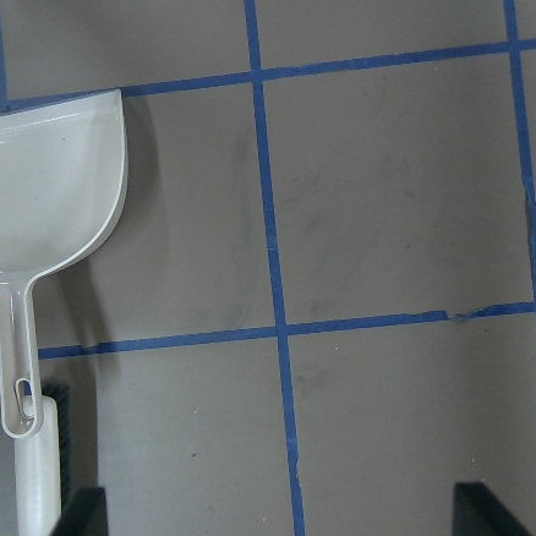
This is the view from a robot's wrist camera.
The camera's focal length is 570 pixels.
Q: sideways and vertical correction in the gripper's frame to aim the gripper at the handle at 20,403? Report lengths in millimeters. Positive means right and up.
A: [-190, -61]
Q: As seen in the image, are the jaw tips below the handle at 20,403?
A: yes
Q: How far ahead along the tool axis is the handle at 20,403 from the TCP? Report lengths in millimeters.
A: 293
